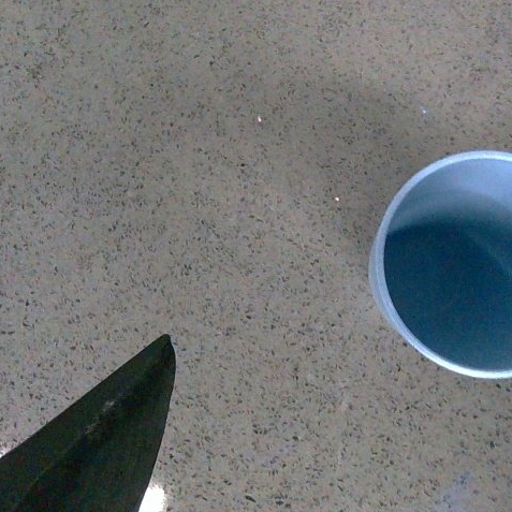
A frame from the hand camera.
Q1. What's the distance from my viewpoint to the blue cup?
A: 23.7 centimeters
B: 74.3 centimeters
C: 41.9 centimeters
A1. A

Q2. Figure out whether the blue cup lies left or right of the hand.
A: right
B: left
A2. A

